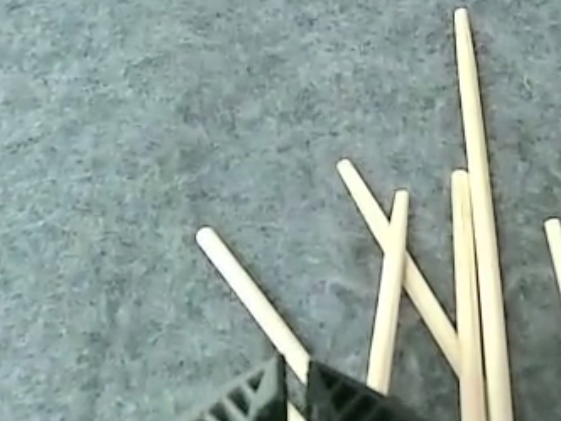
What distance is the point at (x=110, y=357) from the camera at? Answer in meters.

0.209 m.

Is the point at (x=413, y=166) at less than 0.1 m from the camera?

Nope.

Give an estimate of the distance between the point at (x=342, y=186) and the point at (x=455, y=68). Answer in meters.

0.056 m.

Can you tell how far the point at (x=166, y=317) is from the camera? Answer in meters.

0.213 m.

